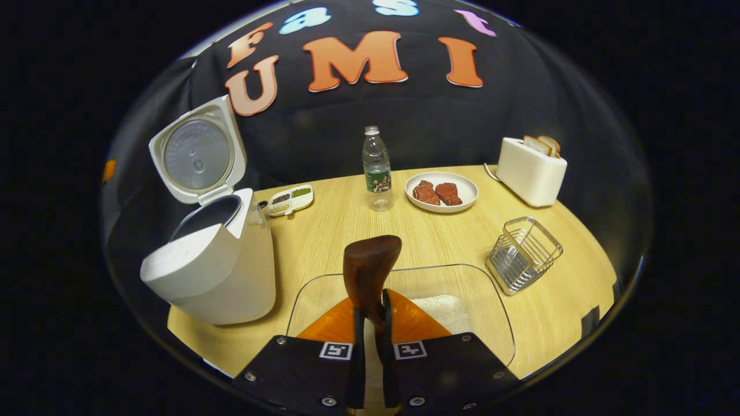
Depth of the wooden spoon seen at 370,271 from the viewer?
Answer:
8.5 centimetres
hey which is further back, pixel 444,104 or the counter seen at 324,230
Answer:
pixel 444,104
Is pixel 362,285 more remote from the camera than pixel 241,166?
Answer:
no
Give me the depth of pixel 410,172.
Answer:
64.8 centimetres
How far apart, point to point, are the counter seen at 324,230 and the wooden spoon seen at 370,271?
Answer:
36.5 centimetres
Depth of pixel 383,119 from the viewer?
Answer:
60.1 centimetres
